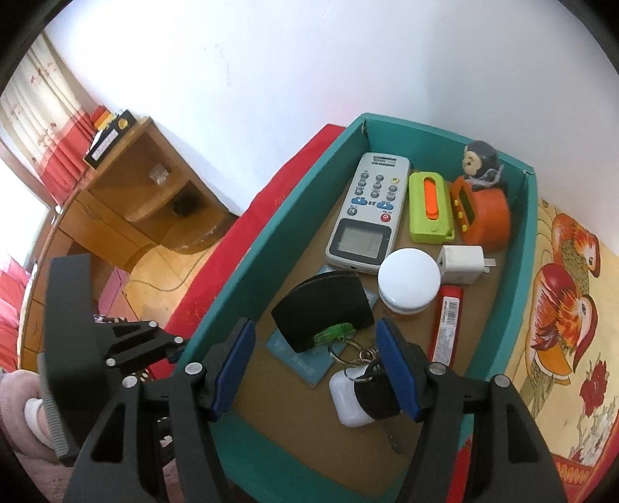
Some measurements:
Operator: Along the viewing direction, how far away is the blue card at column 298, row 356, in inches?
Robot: 6.9 inches
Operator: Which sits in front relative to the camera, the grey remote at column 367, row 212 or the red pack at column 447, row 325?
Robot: the red pack
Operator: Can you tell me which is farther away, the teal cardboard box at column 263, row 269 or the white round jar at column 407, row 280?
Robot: the teal cardboard box
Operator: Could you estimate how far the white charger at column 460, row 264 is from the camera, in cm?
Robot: 14.0 centimeters
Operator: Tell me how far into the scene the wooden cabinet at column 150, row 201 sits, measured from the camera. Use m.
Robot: 1.017 meters
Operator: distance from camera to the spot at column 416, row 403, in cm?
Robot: 6.2 centimeters
